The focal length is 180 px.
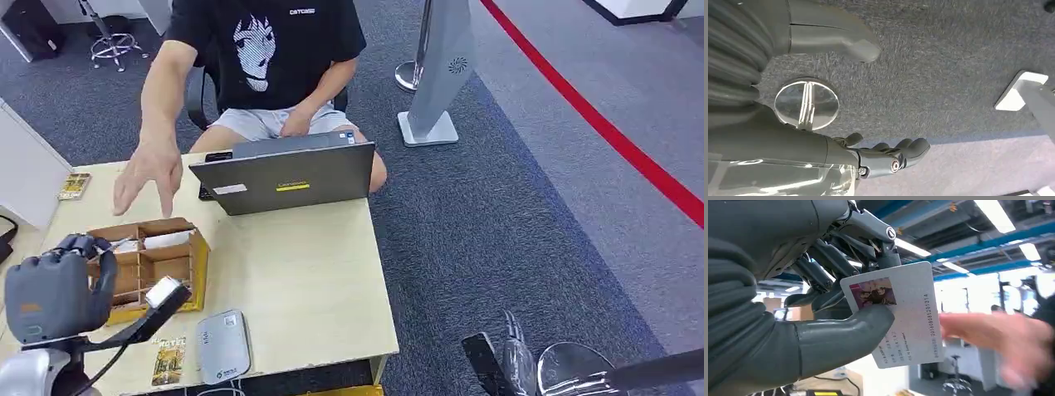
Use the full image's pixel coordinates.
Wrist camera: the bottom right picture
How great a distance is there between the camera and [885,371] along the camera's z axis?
60.3cm

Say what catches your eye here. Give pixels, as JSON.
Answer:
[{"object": "white card", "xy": [900, 313]}]
